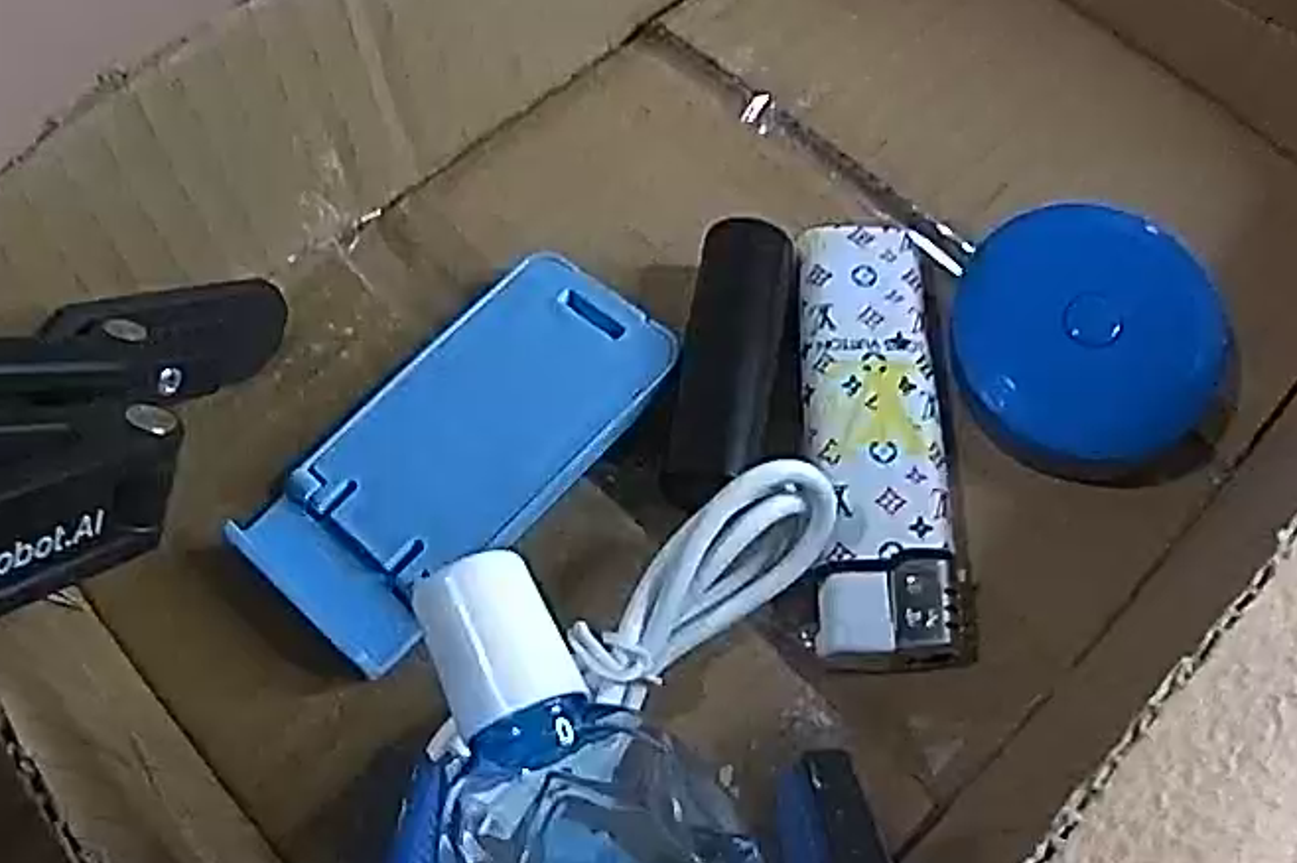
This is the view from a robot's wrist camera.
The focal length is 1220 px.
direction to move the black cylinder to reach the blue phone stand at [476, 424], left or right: left
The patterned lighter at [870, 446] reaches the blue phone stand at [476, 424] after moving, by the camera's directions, 6 centimeters left, 0 centimeters up and 1 centimeter forward.
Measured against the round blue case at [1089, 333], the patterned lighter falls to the left in the image.
